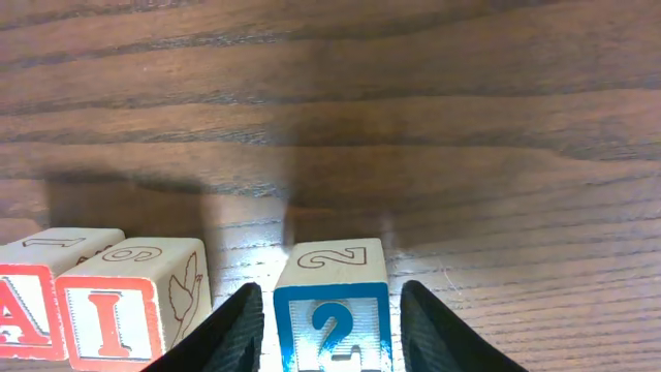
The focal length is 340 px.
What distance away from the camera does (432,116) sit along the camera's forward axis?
102 millimetres

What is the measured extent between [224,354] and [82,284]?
0.052 metres

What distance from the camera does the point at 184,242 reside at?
113 millimetres

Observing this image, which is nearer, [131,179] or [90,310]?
[90,310]

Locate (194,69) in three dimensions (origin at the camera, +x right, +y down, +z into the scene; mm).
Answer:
(-42, -37, 106)

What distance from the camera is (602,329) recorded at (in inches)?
4.36

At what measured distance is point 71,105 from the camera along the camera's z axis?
11.3cm

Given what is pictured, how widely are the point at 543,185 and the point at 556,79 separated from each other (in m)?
0.032

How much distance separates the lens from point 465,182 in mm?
106

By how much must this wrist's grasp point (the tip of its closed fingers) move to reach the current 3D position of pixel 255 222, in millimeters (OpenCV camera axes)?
(-24, -22, 20)

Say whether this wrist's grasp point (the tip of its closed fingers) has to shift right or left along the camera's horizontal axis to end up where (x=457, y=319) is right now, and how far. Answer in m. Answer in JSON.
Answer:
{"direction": "right", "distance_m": 0.028}

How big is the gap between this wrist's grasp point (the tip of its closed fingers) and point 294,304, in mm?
13

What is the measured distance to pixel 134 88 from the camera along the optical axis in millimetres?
110

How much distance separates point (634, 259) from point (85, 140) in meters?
0.185

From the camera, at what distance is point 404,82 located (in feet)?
0.332

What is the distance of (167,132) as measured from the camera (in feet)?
0.365

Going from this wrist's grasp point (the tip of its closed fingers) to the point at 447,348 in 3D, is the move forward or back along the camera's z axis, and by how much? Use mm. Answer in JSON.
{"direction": "back", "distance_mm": 33}

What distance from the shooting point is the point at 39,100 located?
11.3cm

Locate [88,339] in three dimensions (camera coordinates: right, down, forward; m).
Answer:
(-0.067, 0.044, 0.093)

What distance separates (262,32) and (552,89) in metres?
0.088

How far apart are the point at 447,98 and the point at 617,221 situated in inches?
2.59

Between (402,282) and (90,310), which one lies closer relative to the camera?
(90,310)

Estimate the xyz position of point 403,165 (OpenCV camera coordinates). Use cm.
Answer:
(2.4, -0.6, 10.6)

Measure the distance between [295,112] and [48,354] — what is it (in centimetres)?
10.1
